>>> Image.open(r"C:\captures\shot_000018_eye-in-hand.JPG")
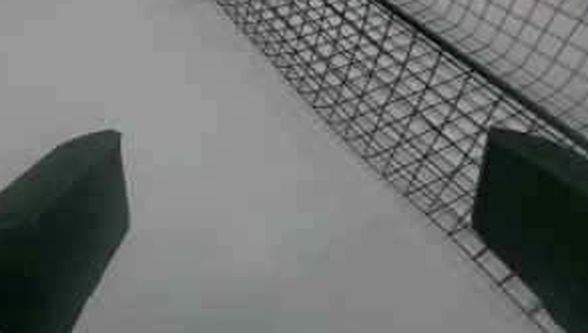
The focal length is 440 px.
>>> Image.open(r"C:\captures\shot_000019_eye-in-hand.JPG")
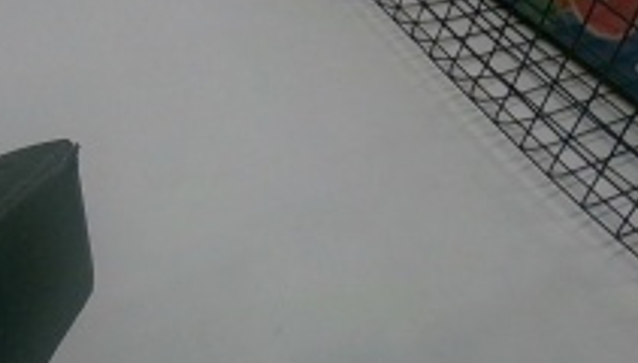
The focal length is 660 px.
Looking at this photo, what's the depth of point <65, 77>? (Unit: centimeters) 23.0
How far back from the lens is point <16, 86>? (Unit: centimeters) 22.4
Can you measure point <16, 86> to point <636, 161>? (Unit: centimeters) 21.0
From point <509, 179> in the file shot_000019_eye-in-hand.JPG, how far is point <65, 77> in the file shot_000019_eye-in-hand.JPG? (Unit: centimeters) 15.4
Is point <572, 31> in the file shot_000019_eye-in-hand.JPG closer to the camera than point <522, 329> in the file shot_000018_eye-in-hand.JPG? Nope
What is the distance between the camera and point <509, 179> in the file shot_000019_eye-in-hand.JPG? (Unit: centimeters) 20.6
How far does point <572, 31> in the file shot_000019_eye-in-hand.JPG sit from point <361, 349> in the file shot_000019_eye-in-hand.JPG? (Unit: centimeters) 16.2
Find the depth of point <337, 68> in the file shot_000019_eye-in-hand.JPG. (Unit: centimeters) 24.5
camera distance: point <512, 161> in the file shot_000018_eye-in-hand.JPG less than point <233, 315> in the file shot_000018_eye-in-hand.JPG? Yep
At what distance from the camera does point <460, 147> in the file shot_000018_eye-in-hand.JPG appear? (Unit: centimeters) 23.3
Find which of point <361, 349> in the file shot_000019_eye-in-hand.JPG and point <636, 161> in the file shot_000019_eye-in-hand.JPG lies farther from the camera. point <636, 161> in the file shot_000019_eye-in-hand.JPG
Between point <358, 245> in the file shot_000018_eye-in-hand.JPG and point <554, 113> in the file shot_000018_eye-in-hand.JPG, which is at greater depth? point <554, 113> in the file shot_000018_eye-in-hand.JPG
